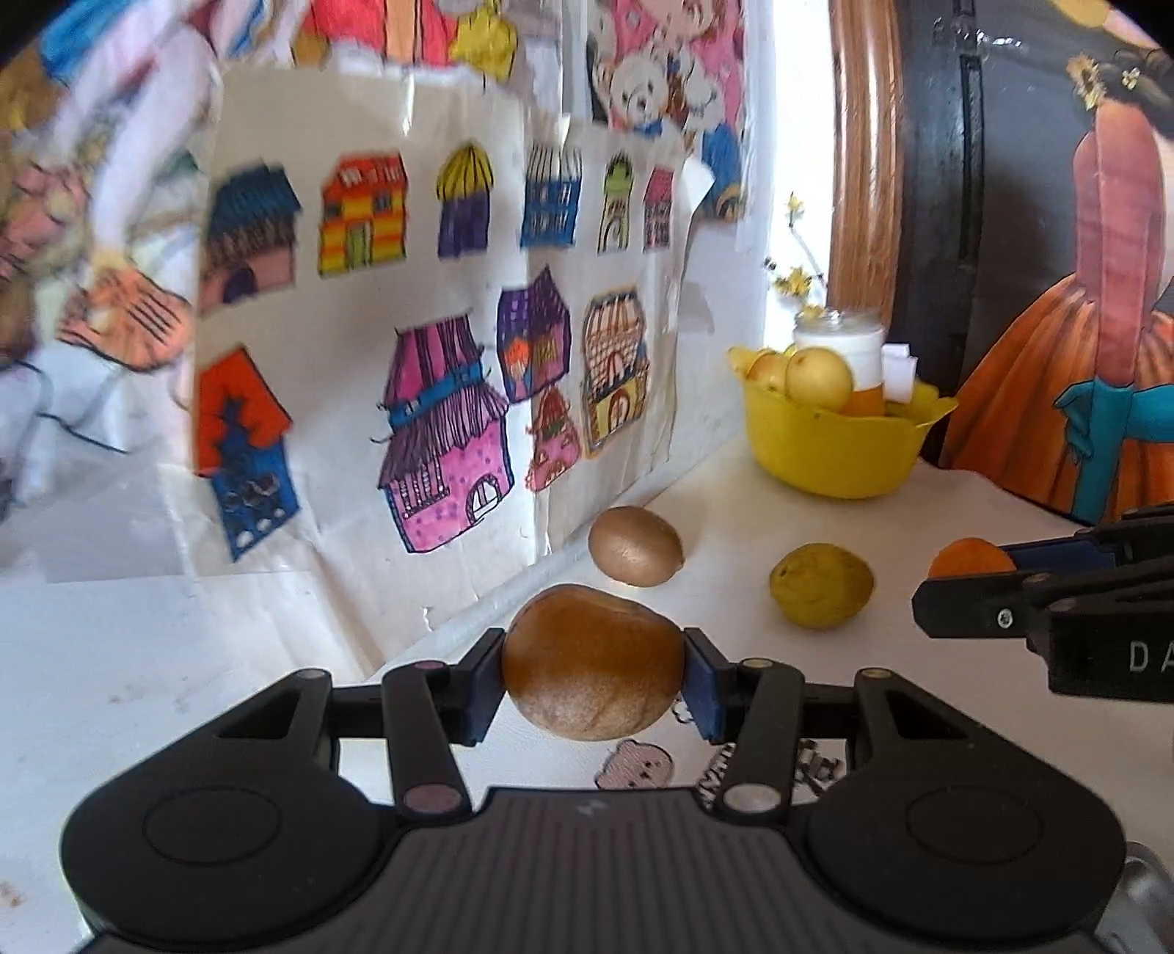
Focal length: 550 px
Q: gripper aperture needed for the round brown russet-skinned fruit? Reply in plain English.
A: The round brown russet-skinned fruit: about 0.045 meters.
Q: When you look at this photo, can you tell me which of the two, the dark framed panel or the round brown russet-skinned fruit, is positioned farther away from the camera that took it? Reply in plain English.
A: The dark framed panel is farther.
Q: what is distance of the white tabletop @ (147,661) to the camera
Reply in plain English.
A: That's 0.160 meters.
